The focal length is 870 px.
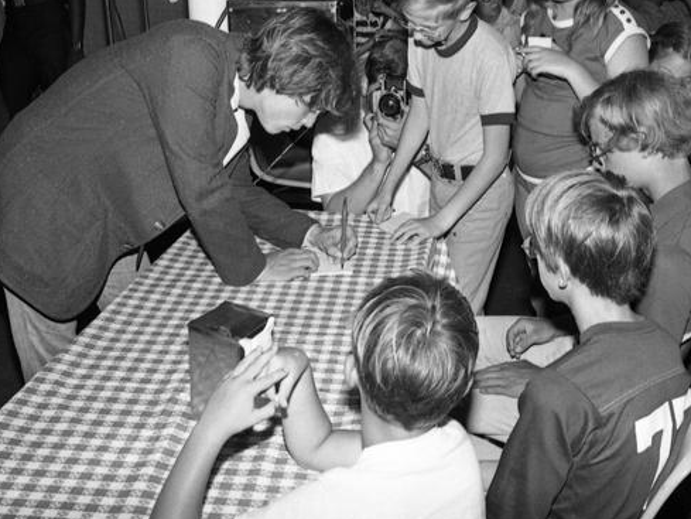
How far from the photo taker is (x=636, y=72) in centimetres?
197

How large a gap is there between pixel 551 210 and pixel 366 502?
666 mm

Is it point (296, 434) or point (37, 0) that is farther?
point (37, 0)

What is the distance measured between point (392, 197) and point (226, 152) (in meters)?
0.85

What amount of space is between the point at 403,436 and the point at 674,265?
2.88 feet

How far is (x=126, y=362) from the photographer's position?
6.18 feet

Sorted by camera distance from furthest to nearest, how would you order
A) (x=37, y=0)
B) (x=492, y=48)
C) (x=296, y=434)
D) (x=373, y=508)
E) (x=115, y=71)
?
(x=37, y=0) > (x=492, y=48) > (x=115, y=71) > (x=296, y=434) > (x=373, y=508)

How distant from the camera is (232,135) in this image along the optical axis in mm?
2153

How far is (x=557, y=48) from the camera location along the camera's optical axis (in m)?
2.50

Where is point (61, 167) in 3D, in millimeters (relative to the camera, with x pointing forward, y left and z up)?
(2137, 672, 220)

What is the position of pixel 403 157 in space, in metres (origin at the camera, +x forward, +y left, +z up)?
(2.88, -0.19, 0.34)

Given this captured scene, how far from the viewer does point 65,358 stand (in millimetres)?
1896

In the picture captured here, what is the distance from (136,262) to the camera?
2.73m

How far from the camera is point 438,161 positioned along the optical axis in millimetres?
2831

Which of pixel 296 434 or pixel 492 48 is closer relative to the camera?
pixel 296 434

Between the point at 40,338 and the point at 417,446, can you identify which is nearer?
the point at 417,446

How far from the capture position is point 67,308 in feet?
7.41

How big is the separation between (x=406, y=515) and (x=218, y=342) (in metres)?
0.44

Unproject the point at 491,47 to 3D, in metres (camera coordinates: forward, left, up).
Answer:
(2.58, -0.44, 0.64)

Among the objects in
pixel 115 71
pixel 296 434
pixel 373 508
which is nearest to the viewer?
pixel 373 508

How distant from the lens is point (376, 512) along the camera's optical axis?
1.22 meters

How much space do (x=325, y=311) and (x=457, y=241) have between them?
2.76 feet

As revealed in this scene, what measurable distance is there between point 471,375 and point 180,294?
108 cm
